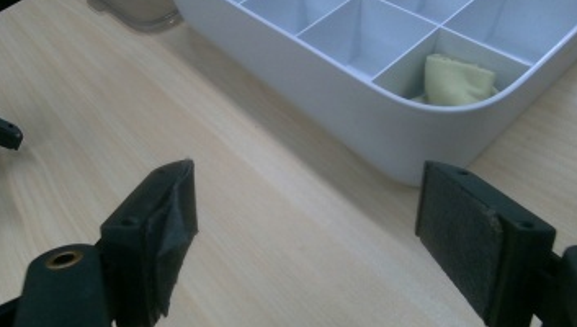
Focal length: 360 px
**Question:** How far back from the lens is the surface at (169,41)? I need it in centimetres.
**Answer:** Maybe 34.1cm.

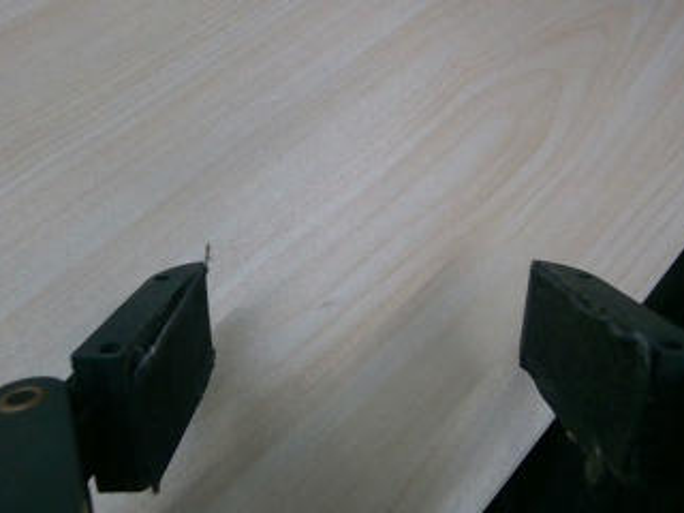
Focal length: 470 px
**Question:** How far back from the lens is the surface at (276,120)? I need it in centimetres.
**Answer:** Maybe 13.7cm.

